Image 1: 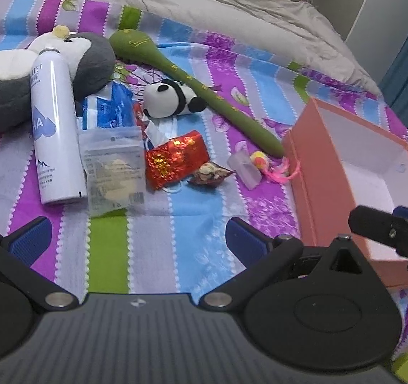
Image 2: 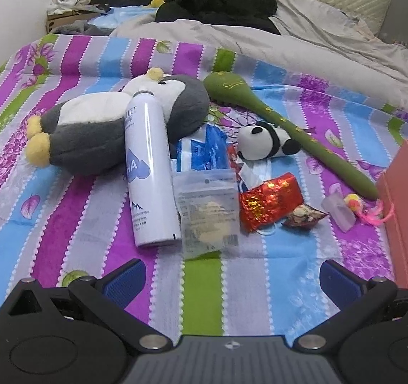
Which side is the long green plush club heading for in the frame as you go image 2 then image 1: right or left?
Left.
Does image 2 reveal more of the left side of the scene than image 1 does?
Yes.
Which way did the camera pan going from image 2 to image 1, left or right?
Right.
